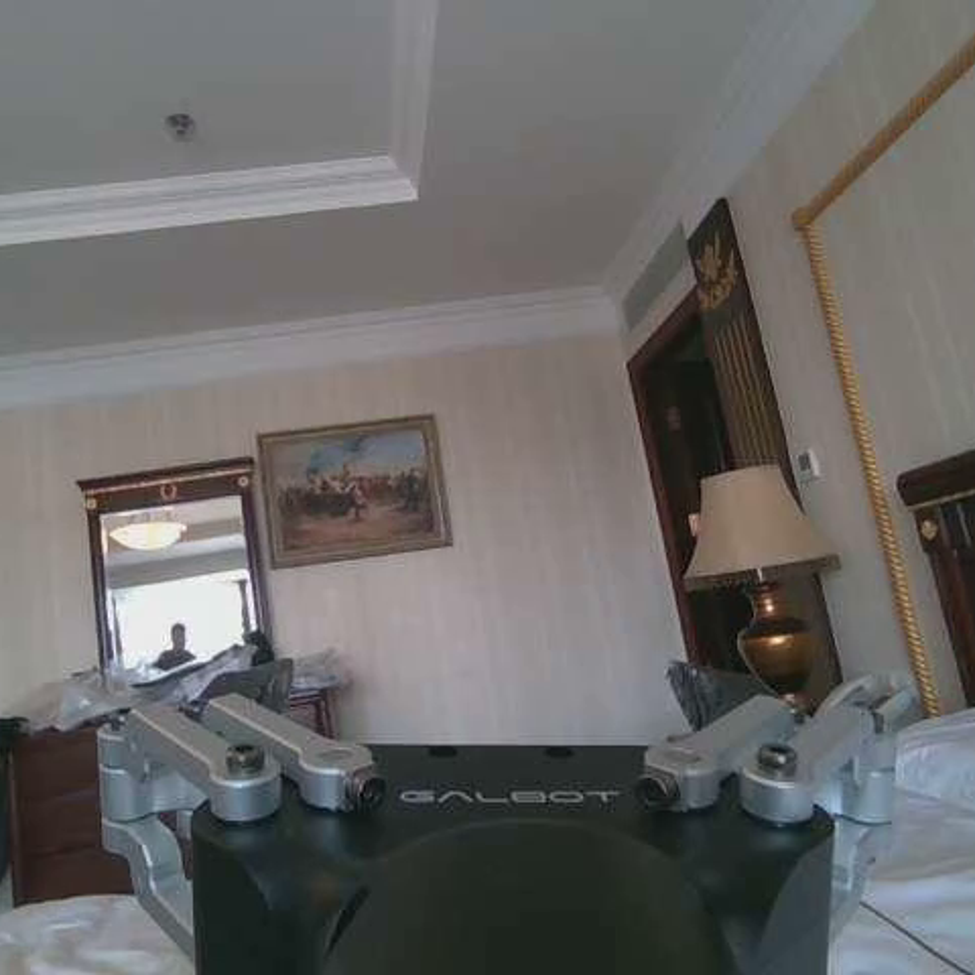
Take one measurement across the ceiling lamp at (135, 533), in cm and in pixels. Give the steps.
Actual span ≈ 31.2 cm
Edges: (110, 533), (183, 533)
Span in pixels = 183 − 110 = 73 px
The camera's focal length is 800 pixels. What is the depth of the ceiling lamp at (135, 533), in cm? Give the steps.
Depth = focal length × actual span / span in pixels = 800 × 31.2 / 73 = 341.9 cm
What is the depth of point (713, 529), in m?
2.32
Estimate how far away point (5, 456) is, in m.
3.50
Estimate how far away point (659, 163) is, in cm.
286.8
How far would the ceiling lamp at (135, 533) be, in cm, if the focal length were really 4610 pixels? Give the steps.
Depth = focal length × actual span / span in pixels = 4610 × 31.2 / 73 = 1970.3 cm
